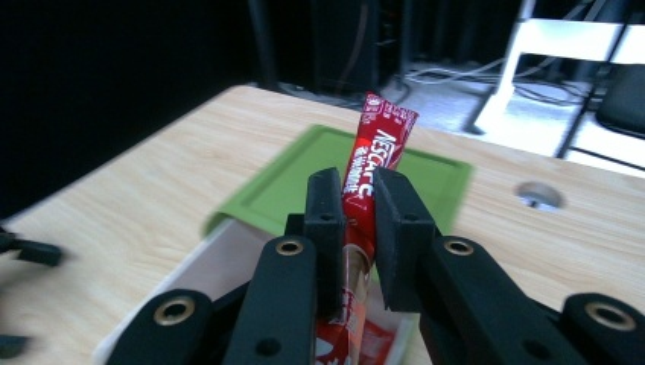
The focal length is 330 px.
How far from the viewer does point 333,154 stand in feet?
0.86

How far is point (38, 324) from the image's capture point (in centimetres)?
30.6

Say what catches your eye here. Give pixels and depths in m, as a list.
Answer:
- red coffee stick packet (379,148): 0.120 m

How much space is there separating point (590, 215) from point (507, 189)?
0.08 m

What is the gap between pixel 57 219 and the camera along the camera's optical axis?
0.41 m

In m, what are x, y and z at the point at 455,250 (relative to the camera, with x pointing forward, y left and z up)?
(0.070, -0.028, -0.014)

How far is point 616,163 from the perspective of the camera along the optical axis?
100.7 cm

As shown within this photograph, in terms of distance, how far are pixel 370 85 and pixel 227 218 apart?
136.5 cm

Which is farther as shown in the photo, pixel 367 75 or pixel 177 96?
pixel 367 75

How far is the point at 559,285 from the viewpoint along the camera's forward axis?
29.8cm

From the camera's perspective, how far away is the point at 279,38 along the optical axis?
1.50 metres

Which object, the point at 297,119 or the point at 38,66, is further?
the point at 38,66

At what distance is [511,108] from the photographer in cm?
148.3

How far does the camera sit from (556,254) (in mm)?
321

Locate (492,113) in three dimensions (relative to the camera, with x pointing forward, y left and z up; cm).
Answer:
(144.8, -74.8, 30.3)

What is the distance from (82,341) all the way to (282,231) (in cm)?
23.8

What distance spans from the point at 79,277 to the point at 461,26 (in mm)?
1908

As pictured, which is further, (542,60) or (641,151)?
(542,60)
